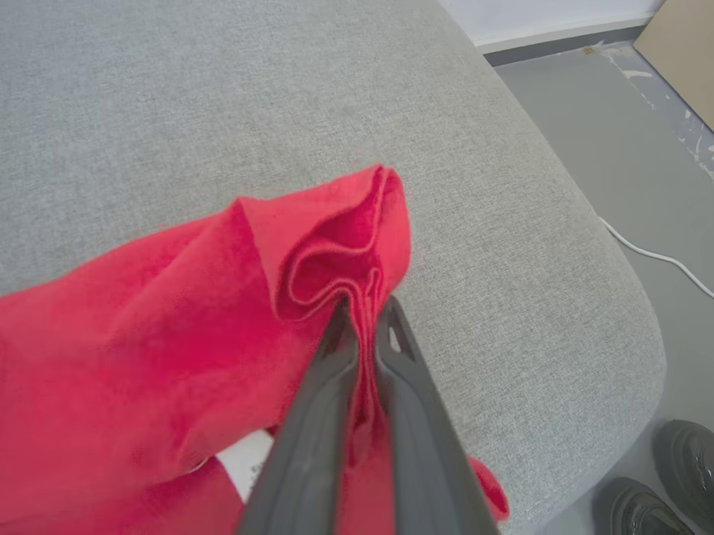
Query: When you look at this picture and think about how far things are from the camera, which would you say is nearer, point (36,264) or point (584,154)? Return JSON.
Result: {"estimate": "point (36,264)"}
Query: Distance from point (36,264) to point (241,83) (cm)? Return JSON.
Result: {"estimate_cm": 15.0}
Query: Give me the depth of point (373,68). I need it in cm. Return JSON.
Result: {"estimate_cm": 25.8}
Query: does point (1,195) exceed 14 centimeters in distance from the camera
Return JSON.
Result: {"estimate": true}
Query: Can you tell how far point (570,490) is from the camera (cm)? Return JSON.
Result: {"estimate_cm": 16.3}
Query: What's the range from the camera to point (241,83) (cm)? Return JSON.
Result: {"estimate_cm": 23.6}
